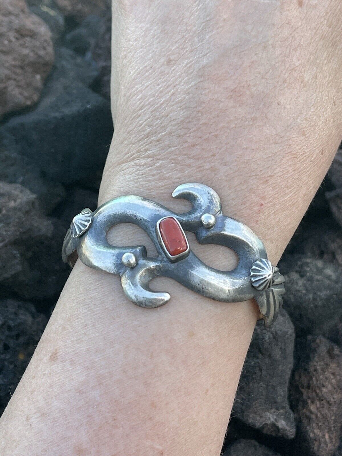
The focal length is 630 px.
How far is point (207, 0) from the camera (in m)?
0.214
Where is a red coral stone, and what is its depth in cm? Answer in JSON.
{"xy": [173, 236], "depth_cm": 19.1}
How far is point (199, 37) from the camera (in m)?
0.213
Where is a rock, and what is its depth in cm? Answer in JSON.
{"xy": [268, 380], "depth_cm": 24.0}
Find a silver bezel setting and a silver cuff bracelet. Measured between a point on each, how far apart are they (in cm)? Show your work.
Silver bezel setting: pixel (164, 246), depth ≈ 19.0 cm
Silver cuff bracelet: pixel (177, 250), depth ≈ 19.0 cm
Gap across the image ≈ 0.4 cm
Depth gap = 19.0 − 19.0 = 0.0 cm
Straight-line distance = √(gap across the image² + depth gap²) = √(0.4² + 0.0²) = 0.4 cm
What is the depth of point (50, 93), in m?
0.302
